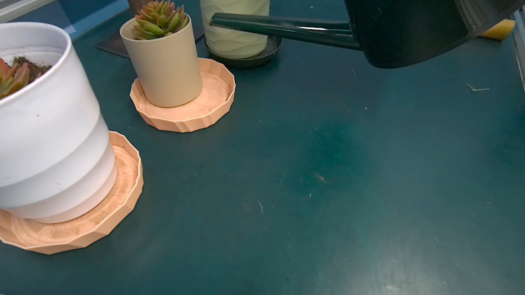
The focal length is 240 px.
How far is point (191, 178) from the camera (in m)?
0.269
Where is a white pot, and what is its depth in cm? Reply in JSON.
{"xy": [242, 0], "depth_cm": 32.3}
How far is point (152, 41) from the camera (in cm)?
26.0
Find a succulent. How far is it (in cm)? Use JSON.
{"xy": [160, 19], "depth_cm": 26.8}
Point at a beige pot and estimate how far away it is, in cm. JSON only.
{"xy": [163, 58], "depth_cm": 27.6}
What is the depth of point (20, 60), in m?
0.203
